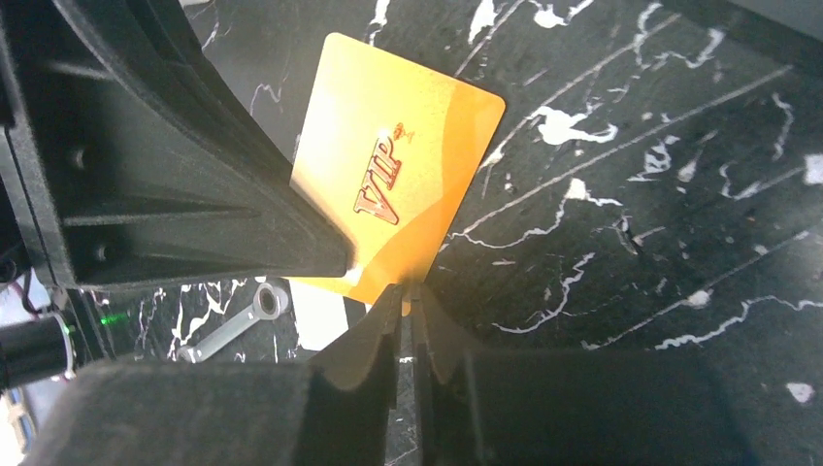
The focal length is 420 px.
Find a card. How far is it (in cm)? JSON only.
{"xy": [401, 123], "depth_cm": 13.5}
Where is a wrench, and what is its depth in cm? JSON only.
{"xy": [270, 301], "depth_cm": 20.9}
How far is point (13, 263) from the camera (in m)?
0.111
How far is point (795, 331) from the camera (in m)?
0.092
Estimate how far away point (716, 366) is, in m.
0.102
